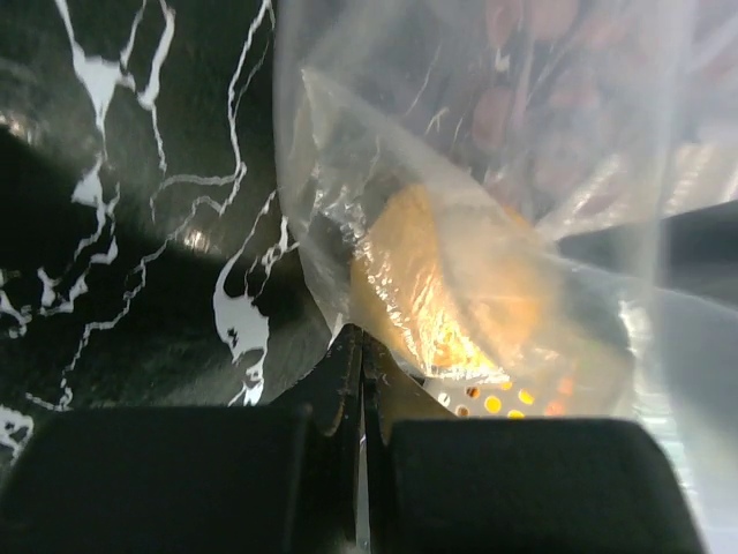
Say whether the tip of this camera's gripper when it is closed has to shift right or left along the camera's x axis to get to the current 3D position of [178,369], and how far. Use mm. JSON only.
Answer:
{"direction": "left", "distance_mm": 49}

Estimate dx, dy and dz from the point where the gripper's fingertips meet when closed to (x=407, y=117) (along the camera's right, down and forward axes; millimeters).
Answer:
(15, -76, 6)

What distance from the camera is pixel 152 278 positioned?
4.09 inches

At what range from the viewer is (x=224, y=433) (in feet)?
0.108

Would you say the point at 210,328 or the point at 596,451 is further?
the point at 210,328

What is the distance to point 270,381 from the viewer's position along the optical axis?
0.482ft

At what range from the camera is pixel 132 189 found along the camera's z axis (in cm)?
9.4

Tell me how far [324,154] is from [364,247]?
31 millimetres

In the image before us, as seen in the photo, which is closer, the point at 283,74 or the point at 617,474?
the point at 617,474

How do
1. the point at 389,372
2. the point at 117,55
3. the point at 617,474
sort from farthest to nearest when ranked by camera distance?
the point at 389,372 > the point at 117,55 > the point at 617,474

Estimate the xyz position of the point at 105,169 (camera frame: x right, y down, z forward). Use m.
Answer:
(-0.052, -0.022, 0.088)

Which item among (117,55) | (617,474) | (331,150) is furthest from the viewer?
(331,150)

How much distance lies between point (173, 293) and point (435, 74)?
11.5 centimetres

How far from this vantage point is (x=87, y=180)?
0.086 meters

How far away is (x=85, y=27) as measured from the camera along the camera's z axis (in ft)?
0.256

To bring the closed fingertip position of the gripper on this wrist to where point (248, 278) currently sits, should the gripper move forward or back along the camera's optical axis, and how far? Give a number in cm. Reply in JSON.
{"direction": "back", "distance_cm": 2.4}

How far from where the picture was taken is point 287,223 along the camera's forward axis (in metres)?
0.129

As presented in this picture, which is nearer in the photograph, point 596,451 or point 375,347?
point 596,451

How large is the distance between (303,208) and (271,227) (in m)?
0.012

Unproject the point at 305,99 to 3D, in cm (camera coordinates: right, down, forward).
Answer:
(-1.8, -4.8, 12.0)

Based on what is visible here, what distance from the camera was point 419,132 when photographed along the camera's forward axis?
0.164m

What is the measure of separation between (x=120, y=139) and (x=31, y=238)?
0.082 ft

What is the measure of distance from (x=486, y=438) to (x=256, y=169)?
0.325 feet

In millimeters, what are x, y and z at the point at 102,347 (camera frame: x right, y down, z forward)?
(-60, 15, 100)

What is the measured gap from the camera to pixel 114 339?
0.334 feet

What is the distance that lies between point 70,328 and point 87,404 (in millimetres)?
20

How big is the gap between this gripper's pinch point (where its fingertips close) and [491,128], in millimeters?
116
